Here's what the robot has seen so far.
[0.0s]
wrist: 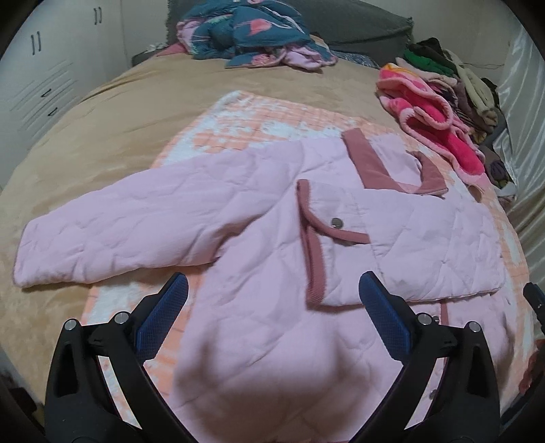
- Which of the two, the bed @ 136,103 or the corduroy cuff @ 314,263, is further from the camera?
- The bed
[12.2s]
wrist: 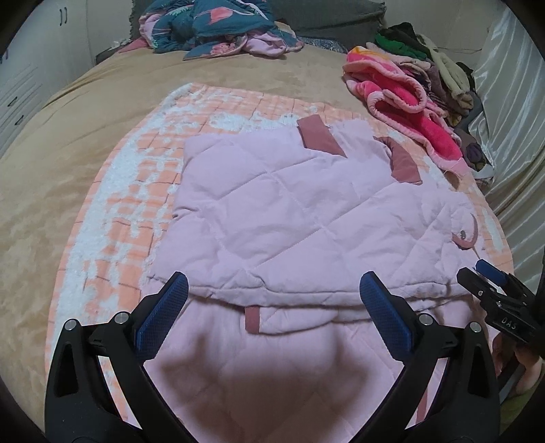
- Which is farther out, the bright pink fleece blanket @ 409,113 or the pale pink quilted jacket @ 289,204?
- The bright pink fleece blanket
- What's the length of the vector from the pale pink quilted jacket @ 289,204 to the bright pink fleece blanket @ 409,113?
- 611 millimeters
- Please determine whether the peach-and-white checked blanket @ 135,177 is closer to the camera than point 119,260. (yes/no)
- No
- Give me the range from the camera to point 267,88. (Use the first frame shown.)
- 582 millimeters
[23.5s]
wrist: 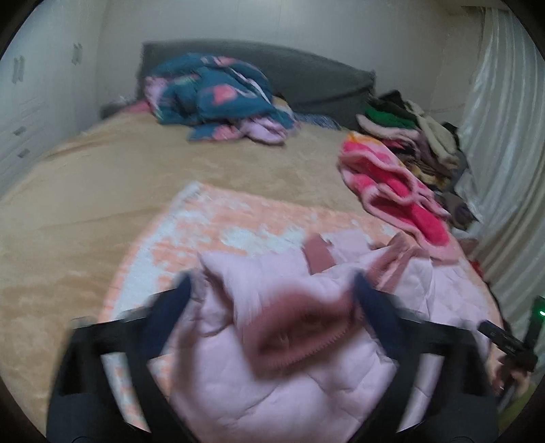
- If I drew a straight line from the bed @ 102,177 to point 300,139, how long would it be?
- 962 millimeters
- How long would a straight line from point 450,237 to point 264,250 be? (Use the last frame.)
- 761 millimeters
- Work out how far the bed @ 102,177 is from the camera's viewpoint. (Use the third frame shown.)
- 502 millimeters
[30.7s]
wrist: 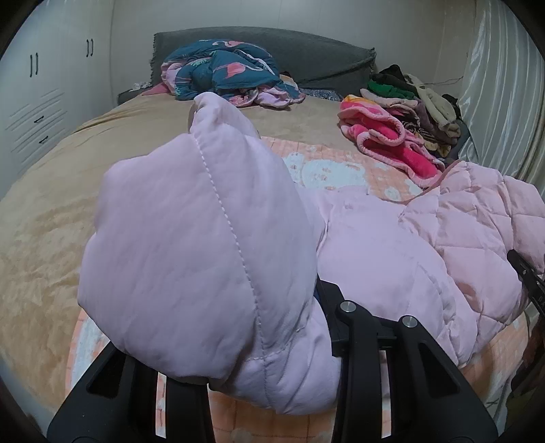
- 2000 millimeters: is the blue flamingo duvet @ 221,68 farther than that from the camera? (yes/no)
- No
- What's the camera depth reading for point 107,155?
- 506 millimeters
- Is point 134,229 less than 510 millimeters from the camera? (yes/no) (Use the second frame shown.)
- Yes
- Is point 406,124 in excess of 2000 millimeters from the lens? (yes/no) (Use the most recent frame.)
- No
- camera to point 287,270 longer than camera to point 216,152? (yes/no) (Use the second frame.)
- No
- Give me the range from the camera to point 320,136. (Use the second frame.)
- 299 millimeters
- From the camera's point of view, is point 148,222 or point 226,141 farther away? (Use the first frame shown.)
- Point 226,141
